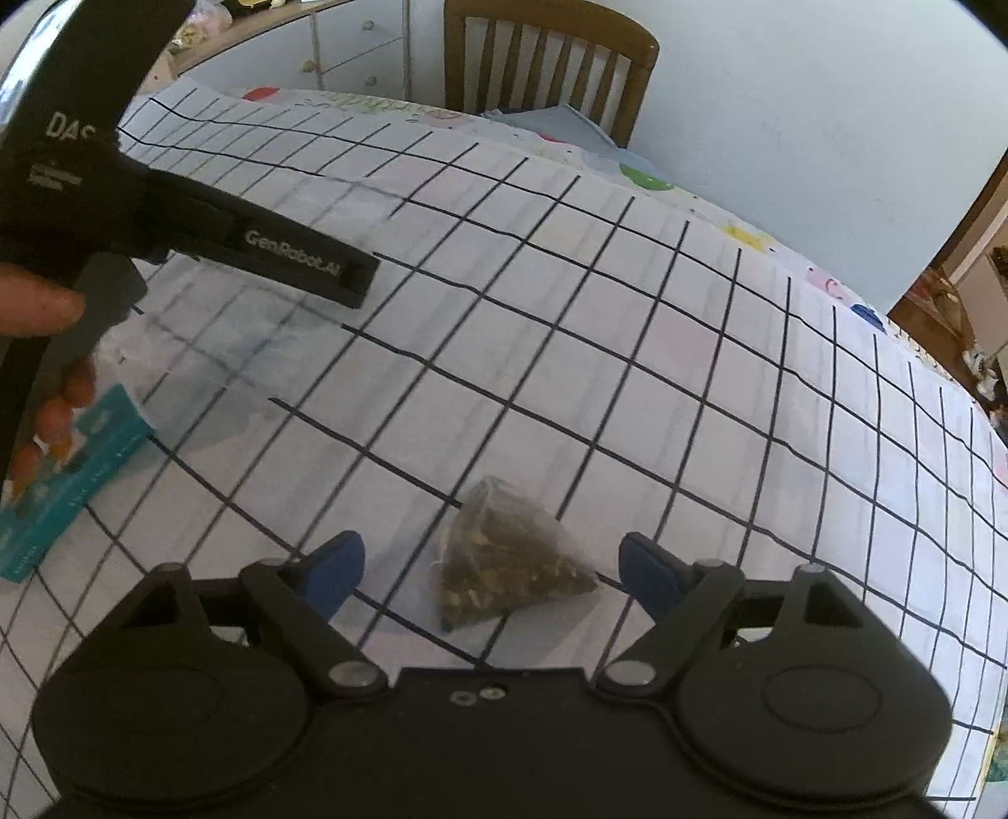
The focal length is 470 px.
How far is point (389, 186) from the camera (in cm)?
25.8
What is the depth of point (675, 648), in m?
0.061
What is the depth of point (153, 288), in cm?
21.4
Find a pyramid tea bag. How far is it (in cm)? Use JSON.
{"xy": [514, 558], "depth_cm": 15.6}
